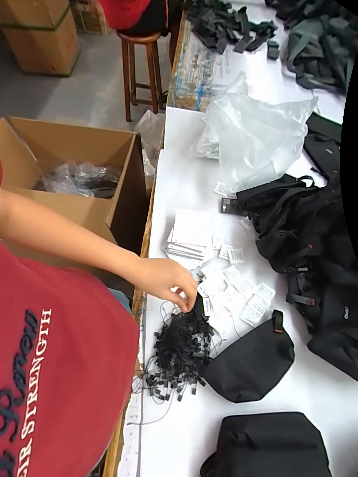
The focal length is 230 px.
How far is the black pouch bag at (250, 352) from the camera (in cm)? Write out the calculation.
Edge pixels: (205, 380), (282, 313)
Physical size ≈ 20.2 cm
Size in pixels = √((282 - 205)² + (380 - 313)²) = 102 px
Depth = focal length · physical size / size in pixels = 230 · 20.2 / 102 = 45.5 cm
